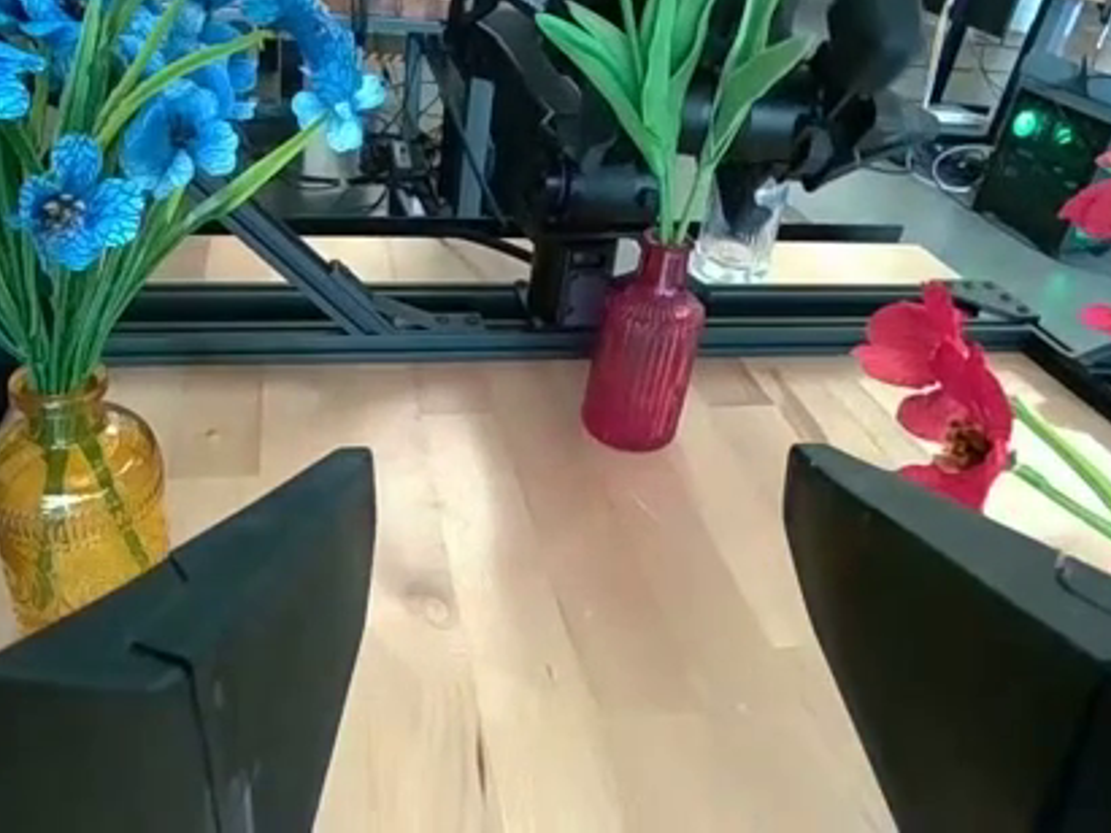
### Of left or right, which half of the picture lacks the small amber vase seen at (x=74, y=455)?
a: left b: right
b

### If y coordinates were measured upward from the bottom edge of the photo, which of the small amber vase seen at (x=74, y=455) or the red vase seen at (x=650, y=323) would have the larger y?
a: the red vase b: the small amber vase
a

### If the red vase seen at (x=650, y=323) and the small amber vase seen at (x=74, y=455) got mixed up and traded places, where would the small amber vase seen at (x=74, y=455) sit relative to the red vase seen at (x=650, y=323) afterward, left or right?
a: left b: right
b

